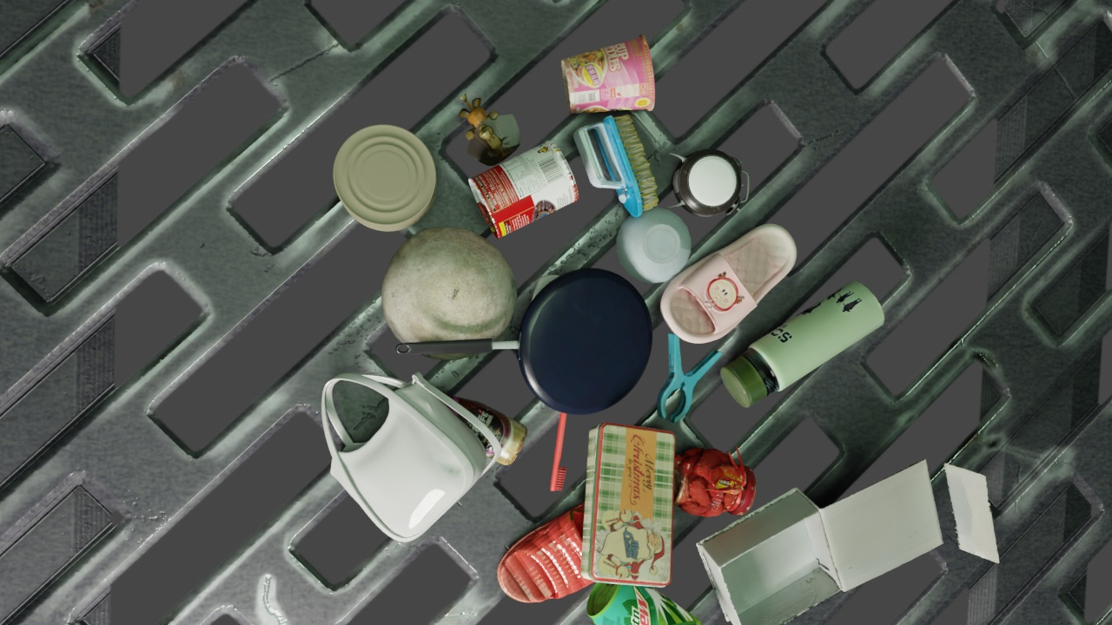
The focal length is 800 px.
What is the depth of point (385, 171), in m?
0.970
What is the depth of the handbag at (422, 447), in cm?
100.6
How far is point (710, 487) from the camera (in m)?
1.034
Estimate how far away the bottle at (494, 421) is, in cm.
104.3
